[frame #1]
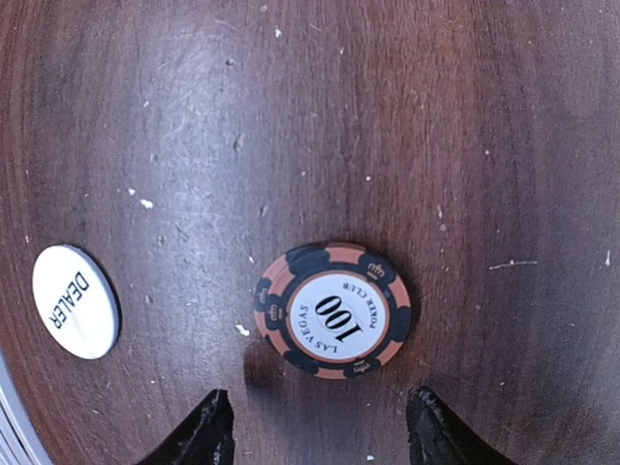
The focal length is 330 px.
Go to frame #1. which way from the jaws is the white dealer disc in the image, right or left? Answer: left
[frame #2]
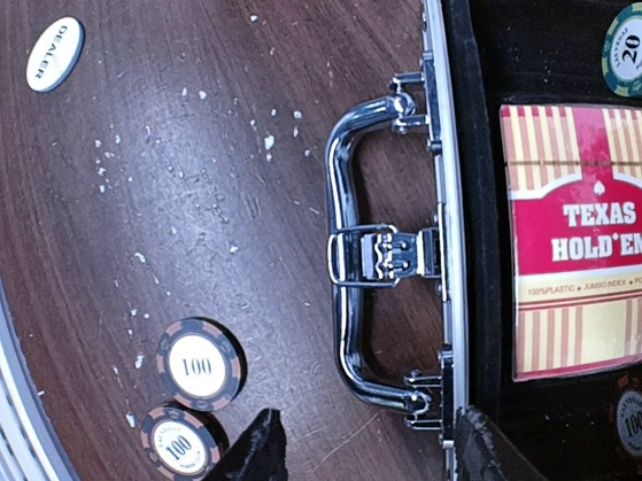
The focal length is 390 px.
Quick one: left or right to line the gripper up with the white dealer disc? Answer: left
